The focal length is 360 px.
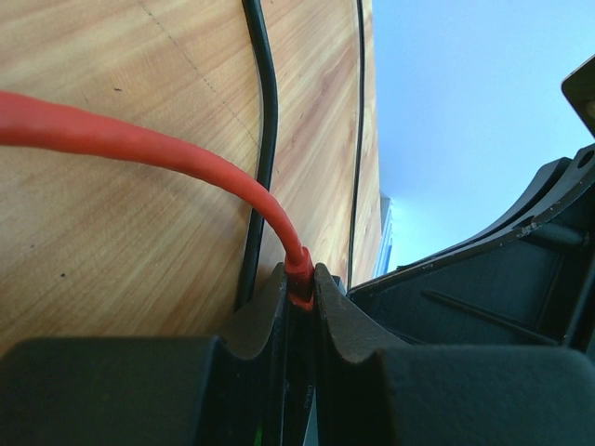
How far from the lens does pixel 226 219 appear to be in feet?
0.379

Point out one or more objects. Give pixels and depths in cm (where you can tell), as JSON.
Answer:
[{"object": "red cable", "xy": [139, 139]}, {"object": "red plug", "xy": [299, 277], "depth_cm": 13.4}]

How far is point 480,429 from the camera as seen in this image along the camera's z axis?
29mm

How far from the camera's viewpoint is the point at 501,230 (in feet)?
0.482

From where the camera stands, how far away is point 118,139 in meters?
0.053

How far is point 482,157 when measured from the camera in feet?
1.393

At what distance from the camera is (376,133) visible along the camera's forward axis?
36.2 centimetres

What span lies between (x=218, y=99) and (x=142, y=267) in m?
0.053

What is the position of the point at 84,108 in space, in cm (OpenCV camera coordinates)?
(-4.0, -2.2, 6.6)

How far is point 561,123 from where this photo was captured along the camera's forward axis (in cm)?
37.2

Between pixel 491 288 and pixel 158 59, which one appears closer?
pixel 158 59

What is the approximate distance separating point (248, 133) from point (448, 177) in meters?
0.392

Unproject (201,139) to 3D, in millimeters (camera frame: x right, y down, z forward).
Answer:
(-28, -24, 100)

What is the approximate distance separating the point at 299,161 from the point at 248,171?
0.165 feet

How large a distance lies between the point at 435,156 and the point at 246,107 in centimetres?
36.9

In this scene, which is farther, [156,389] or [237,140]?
[237,140]

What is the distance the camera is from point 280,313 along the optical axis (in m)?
0.099
